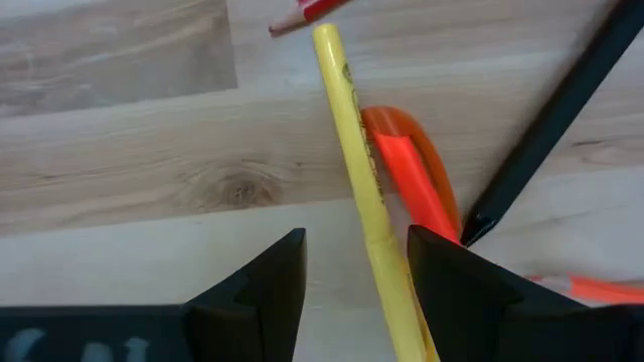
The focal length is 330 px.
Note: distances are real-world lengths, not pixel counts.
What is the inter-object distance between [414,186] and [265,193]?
0.176 feet

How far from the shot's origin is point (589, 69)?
0.359 feet

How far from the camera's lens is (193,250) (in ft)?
0.409

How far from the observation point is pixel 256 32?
0.113 metres

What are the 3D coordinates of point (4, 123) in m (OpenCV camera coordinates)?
(-0.119, -0.023, 0.120)

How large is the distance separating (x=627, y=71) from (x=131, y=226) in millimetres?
188

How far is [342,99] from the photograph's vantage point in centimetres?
11.1

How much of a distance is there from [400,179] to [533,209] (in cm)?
5.2

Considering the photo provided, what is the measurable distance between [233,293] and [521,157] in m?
0.105

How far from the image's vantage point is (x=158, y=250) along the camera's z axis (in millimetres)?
125

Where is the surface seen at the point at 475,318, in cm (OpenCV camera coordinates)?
(3.0, 2.7, 6.5)

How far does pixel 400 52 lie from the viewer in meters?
0.113

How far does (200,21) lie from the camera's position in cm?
11.3

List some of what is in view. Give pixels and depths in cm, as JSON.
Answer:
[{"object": "orange-red marker", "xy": [408, 175], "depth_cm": 11.2}, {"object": "black pen", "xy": [548, 136], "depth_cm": 11.3}, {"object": "yellow pencil", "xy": [361, 181], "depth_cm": 11.3}]

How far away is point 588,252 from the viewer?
121 mm
